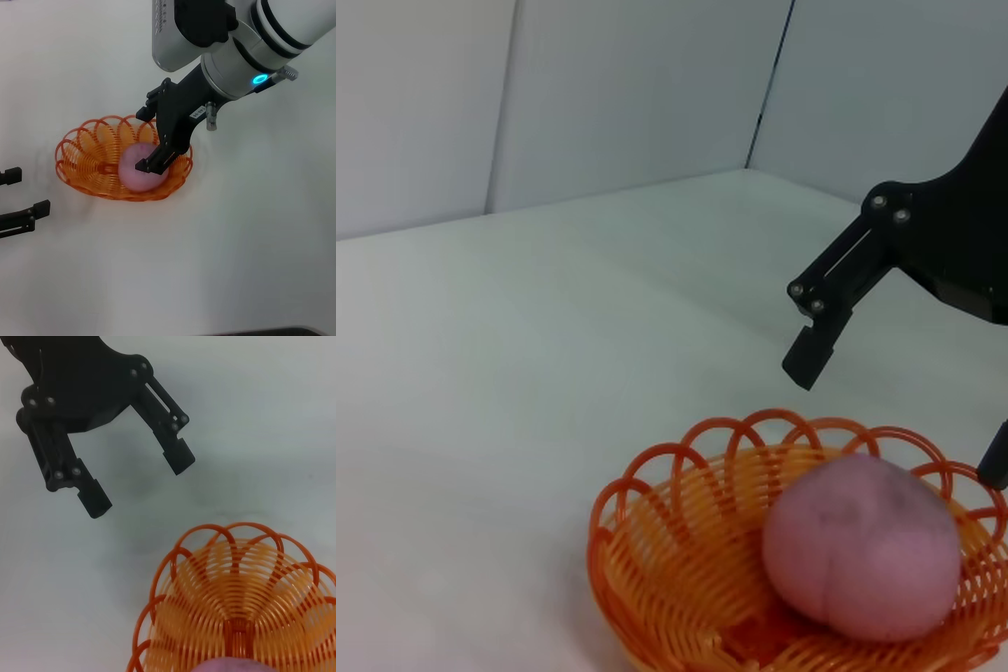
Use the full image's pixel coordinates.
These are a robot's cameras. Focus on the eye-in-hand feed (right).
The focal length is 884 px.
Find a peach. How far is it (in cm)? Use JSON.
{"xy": [861, 545], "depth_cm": 26.9}
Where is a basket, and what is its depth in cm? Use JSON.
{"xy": [672, 556], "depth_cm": 29.4}
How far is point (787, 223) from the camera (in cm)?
74.4
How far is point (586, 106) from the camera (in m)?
0.629
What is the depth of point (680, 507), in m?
0.305
